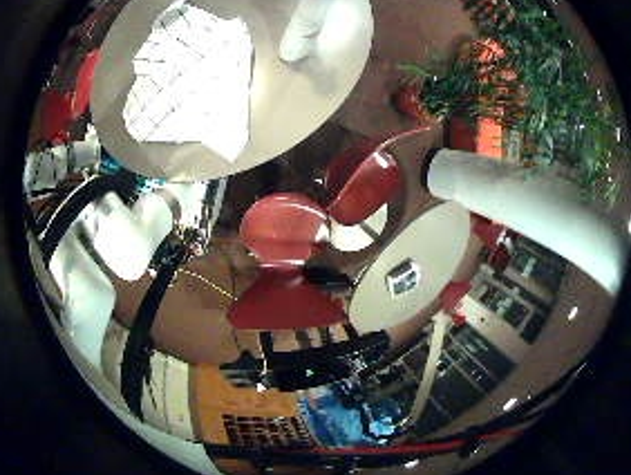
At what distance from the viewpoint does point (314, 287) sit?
0.936 m

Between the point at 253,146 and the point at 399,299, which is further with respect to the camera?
the point at 399,299

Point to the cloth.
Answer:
(186,77)

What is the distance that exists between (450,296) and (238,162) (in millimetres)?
2901

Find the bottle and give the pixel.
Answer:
[321, 14]

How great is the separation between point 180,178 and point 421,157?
1907 mm

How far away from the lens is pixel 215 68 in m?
0.193

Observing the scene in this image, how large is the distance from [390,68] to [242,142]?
1467 mm

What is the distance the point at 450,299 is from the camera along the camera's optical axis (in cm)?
199.1

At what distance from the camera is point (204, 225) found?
32.52 inches

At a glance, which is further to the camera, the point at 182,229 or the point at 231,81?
the point at 182,229

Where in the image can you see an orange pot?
(491, 137)

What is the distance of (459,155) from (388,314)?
1.430m

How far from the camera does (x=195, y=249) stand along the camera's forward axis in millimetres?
833

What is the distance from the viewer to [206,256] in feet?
4.108

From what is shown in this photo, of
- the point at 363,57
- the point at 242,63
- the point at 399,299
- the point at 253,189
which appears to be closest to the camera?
the point at 242,63

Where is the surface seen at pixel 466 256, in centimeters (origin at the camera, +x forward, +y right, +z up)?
(258.8, 291.3, -56.4)

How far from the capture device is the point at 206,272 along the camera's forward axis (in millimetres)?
1325

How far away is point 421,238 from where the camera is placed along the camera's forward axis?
2.283ft

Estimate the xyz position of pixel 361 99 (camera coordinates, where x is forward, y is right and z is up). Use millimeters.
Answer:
(941, 334, 1004)

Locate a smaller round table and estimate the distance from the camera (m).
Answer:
(410, 265), 0.711 m
